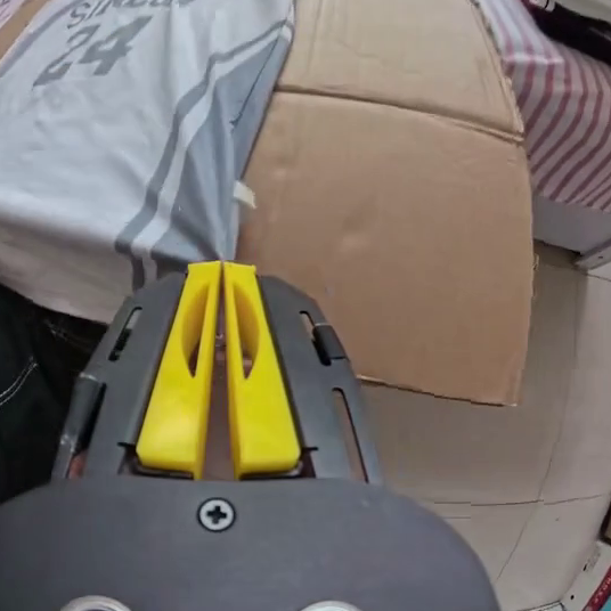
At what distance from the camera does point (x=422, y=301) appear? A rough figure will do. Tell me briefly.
It's about 24 cm away.
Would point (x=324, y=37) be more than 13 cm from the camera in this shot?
yep
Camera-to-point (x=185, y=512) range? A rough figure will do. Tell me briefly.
Roughly 5 cm.
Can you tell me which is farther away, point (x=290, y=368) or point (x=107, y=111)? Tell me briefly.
Point (x=107, y=111) is the more distant one.
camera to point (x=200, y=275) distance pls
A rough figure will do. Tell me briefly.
Around 11 cm.
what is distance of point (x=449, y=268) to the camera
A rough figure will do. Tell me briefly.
I'd say 24 cm.
